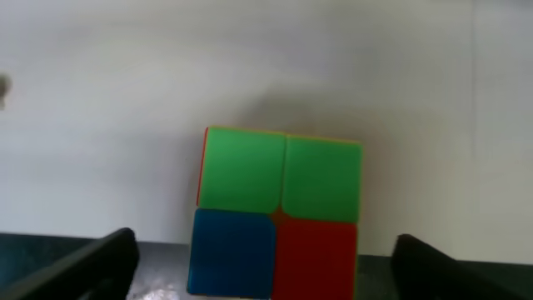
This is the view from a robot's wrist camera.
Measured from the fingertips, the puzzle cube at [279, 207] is 1.2 centimeters away.
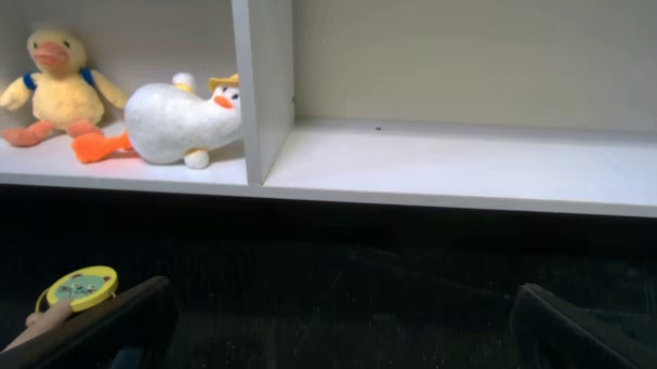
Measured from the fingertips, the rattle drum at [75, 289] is 30.9 centimeters away.
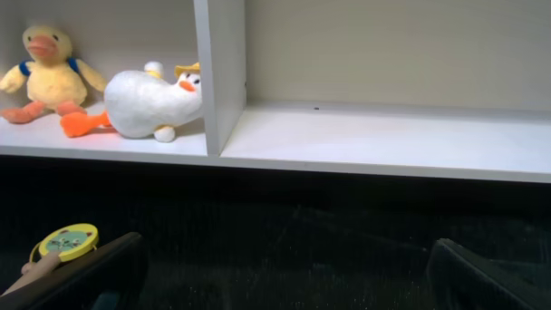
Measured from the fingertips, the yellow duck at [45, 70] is 44.0 centimeters away.
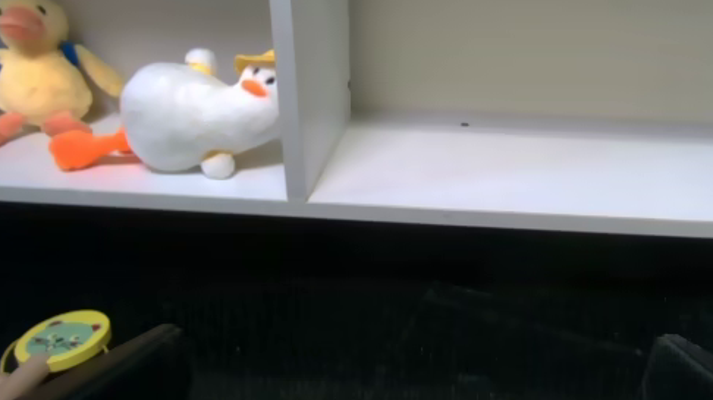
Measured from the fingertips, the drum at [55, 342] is 30.8 centimeters away.
